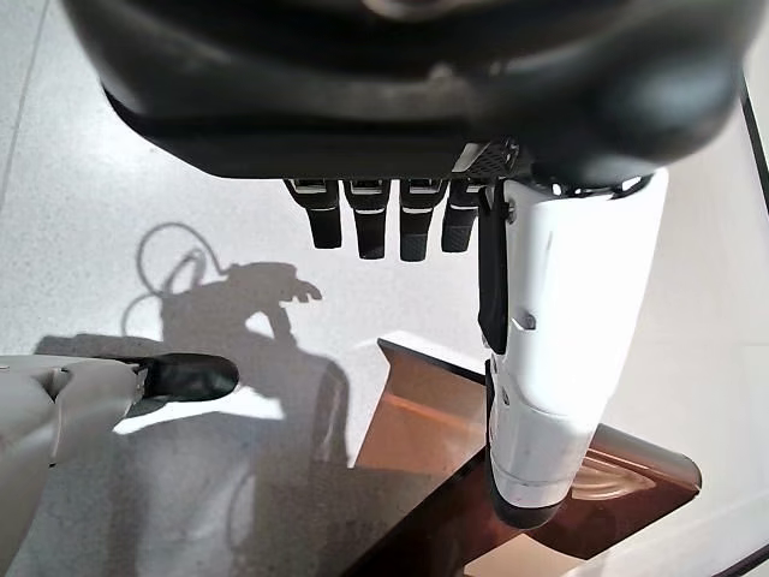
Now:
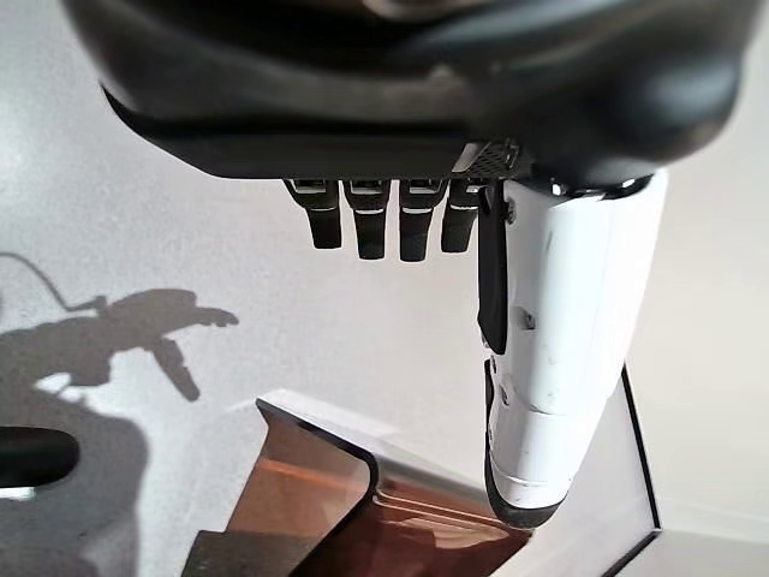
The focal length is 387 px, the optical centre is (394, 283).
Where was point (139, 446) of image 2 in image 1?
[284, 374]
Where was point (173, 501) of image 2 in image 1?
[314, 424]
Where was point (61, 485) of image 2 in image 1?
[226, 402]
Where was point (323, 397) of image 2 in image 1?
[441, 340]
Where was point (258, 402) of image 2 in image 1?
[380, 341]
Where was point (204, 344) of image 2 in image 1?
[329, 287]
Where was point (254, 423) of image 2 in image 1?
[377, 361]
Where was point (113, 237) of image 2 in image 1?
[248, 189]
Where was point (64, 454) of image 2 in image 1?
[227, 377]
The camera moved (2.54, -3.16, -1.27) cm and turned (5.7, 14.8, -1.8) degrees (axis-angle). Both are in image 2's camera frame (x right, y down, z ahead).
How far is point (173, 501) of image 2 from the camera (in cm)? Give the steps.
Same point in image 1: (314, 424)
Lens distortion: small
With the camera's turn undone = (314, 424) rotated by (-5.7, -14.8, 1.8) degrees = (189, 482)
Parallax in y = 482 − 501 = -19 px
Pixels from centre = 482 − 283 = 199 px
Depth = (focal length × move down − pixels from centre × move ahead) / parallax = (387 × (-3.16) − 199 × (-1.27)) / (-19) = (-1222.92 − (-252.73)) / (-19) = -970.19 / (-19) = 51.1 cm
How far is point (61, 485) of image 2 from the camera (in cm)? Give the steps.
Same point in image 1: (226, 402)
Lens distortion: small
With the camera's turn undone = (226, 402) rotated by (-5.7, -14.8, 1.8) degrees = (72, 463)
Parallax in y = 463 − 485 = -22 px
Pixels from centre = 463 − 283 = 180 px
Depth = (focal length × move down − pixels from centre × move ahead) / parallax = (387 × (-3.16) − 180 × (-1.27)) / (-22) = (-1222.92 − (-228.6)) / (-22) = -994.32 / (-22) = 45.2 cm
